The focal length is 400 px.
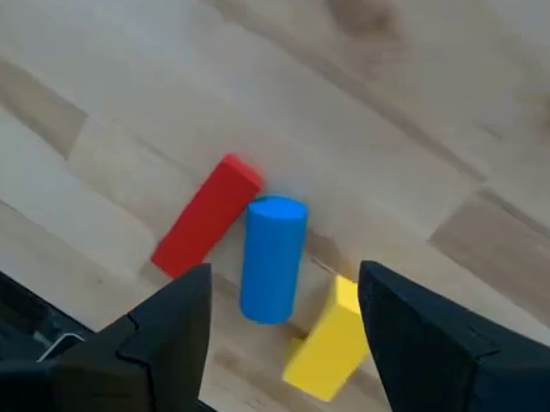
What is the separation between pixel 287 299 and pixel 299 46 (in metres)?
0.126

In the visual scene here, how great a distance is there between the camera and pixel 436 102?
0.638ft

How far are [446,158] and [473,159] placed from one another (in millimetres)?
13

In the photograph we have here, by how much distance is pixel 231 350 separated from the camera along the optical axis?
25.7 centimetres

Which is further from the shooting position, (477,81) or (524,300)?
(524,300)

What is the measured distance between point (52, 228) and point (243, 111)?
14.1 centimetres

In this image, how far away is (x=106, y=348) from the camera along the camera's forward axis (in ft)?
0.200

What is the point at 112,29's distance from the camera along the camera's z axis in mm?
197

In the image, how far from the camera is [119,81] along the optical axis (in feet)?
0.674

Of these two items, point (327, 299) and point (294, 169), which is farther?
point (327, 299)

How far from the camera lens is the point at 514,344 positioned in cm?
6.5

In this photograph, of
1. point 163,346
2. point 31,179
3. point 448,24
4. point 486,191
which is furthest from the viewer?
point 31,179

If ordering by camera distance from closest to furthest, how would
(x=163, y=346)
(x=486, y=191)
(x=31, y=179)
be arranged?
1. (x=163, y=346)
2. (x=486, y=191)
3. (x=31, y=179)

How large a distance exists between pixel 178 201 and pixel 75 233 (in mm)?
72

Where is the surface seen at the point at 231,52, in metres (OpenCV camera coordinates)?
(-0.021, -0.075, 0.195)

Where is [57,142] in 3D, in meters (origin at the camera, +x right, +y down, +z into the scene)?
(-0.123, -0.036, 0.221)

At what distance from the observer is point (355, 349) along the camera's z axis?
21.2 centimetres

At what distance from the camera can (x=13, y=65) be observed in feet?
0.685

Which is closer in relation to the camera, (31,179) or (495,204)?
(495,204)

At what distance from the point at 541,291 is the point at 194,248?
0.188 meters

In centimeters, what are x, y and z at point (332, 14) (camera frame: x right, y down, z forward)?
(2.6, -8.7, 18.6)

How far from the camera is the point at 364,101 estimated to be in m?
0.197

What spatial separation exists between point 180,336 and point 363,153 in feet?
0.507
